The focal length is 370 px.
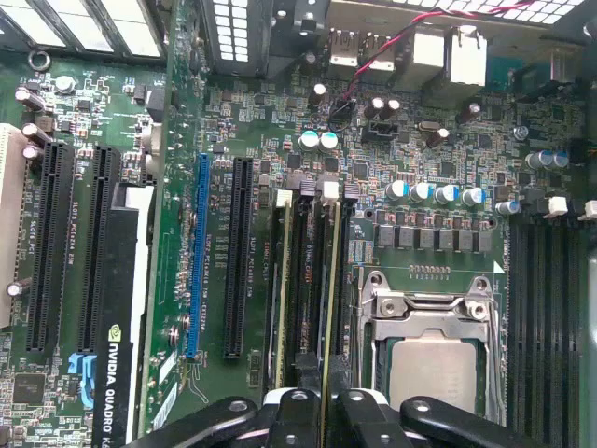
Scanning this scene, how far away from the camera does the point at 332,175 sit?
0.183m

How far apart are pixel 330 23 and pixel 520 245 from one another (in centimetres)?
14.5

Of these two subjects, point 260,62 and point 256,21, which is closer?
point 256,21

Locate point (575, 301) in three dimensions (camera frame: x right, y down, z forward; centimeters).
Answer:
(14.8, 3.8, 19.4)

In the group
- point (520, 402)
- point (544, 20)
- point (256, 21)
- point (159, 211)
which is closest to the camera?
point (159, 211)

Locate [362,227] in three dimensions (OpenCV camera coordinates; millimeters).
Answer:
(32, -1, 183)

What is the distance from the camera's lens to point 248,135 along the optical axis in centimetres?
17.9

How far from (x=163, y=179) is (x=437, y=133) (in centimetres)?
13.6

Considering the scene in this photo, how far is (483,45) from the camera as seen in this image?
0.165 m

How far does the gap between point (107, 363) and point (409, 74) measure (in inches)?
6.58

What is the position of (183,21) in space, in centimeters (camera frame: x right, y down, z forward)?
(-3.5, -6.4, 11.2)

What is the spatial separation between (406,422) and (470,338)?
0.095 meters

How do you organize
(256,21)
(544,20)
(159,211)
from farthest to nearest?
1. (544,20)
2. (256,21)
3. (159,211)

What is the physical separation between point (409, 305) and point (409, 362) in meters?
0.027

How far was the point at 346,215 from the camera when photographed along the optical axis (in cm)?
17.1

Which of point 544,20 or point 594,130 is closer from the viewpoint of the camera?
point 544,20

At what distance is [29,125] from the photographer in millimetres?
156

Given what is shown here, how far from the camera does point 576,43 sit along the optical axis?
17.1 cm

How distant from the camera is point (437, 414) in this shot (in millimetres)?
102

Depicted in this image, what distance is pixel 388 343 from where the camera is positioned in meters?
0.176

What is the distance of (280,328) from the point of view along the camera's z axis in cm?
16.7

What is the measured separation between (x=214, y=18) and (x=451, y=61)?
0.338 ft

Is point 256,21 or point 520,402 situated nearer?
point 256,21
